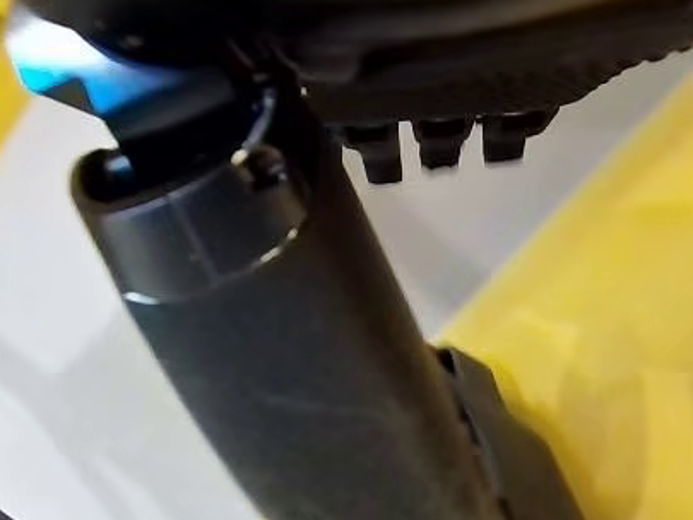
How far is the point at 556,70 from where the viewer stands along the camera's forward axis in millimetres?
60

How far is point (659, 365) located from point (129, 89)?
0.569ft

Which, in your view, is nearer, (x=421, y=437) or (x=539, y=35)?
(x=539, y=35)

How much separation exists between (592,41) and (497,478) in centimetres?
10.4

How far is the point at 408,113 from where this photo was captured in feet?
0.236

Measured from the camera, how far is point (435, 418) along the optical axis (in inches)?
2.90

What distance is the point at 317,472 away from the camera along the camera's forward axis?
0.071 metres

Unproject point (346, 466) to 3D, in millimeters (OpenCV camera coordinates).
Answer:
(0, 28, 72)

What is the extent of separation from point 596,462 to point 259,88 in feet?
0.531

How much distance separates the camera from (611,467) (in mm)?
156

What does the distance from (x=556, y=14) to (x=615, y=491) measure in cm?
14.9

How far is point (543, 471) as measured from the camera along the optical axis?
0.452 feet

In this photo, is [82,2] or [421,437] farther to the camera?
[421,437]

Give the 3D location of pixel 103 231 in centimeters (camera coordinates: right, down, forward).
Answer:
(-2.6, -0.3, 5.8)

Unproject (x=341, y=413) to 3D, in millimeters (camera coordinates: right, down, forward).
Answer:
(-1, 20, 67)

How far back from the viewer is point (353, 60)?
5.6cm

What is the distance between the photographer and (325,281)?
0.062 metres

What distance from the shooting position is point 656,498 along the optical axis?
0.138 m

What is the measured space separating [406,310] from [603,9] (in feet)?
0.141

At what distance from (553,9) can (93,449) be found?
872 millimetres
